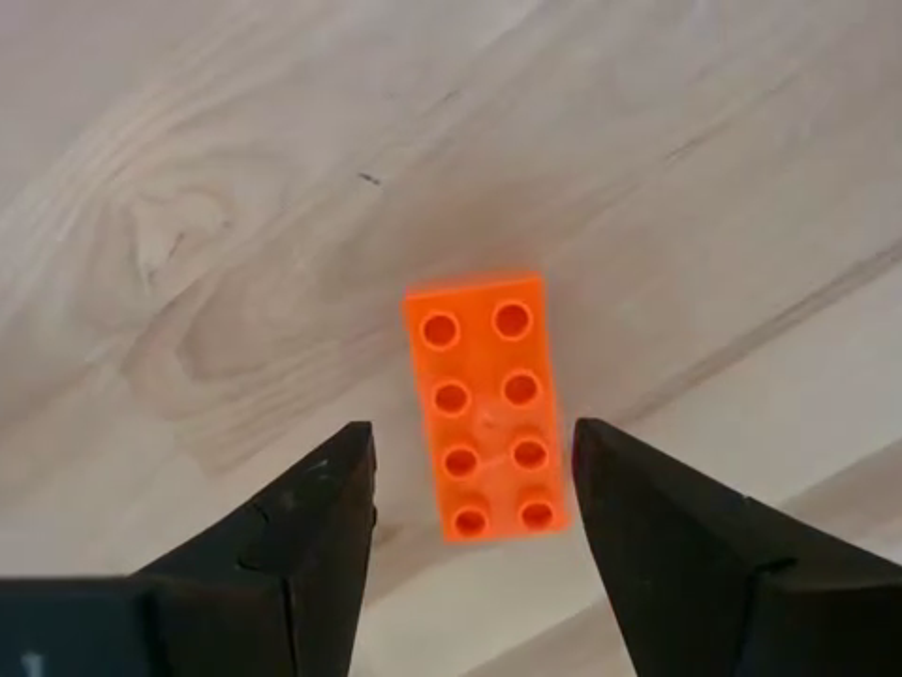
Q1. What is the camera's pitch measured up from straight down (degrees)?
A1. 16°

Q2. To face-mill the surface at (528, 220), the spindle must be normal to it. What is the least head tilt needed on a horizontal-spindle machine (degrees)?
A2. 90°

